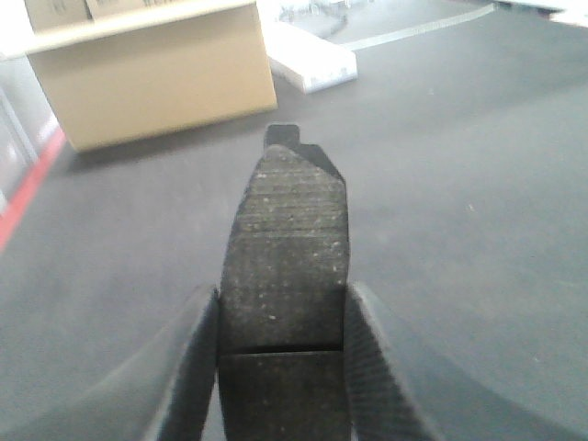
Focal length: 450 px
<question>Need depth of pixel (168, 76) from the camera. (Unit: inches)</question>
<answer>about 36.9 inches</answer>
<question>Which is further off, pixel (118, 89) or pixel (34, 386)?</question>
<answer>pixel (118, 89)</answer>
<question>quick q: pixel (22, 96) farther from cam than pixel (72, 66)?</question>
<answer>yes</answer>
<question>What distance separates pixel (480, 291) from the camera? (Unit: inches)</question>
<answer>about 17.7 inches</answer>
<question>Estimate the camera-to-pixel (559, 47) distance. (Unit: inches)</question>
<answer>about 39.1 inches</answer>
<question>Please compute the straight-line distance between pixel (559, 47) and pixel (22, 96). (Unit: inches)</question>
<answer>about 47.8 inches</answer>
